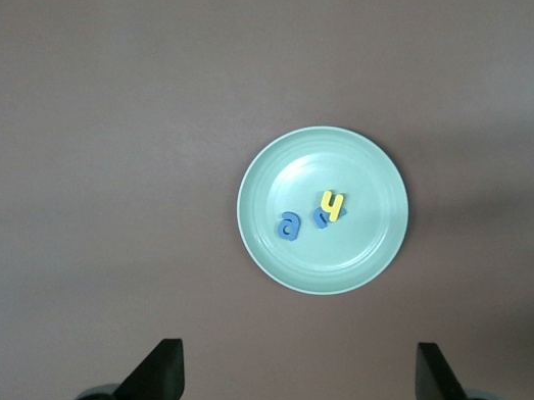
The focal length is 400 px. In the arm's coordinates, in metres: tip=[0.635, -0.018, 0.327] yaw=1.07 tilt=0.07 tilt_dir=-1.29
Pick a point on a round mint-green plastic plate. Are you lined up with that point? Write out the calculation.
Round mint-green plastic plate: at (333, 259)
Where the gripper would land: (330, 227)
Error right in the picture ≈ 0.002 m
Error up in the picture ≈ -0.040 m
Picture right, in the arm's axes = (cos(yaw), sin(yaw)) = (cos(1.07), sin(1.07)) = (0.480, 0.877)
Picture up, in the arm's axes = (-sin(yaw), cos(yaw)) = (-0.877, 0.480)
Move = error right × picture right + error up × picture up = 0.002 × (0.480, 0.877) + (-0.040) × (-0.877, 0.480) = (0.036, -0.017) m
Goal = tip + move = (0.635, -0.018) + (0.036, -0.017) = (0.671, -0.035) m
Distance to move = √(0.036² + (-0.017)²) = 0.040 m
Lined up (within 0.02 m)? 0.040 ≥ 0.02, so no
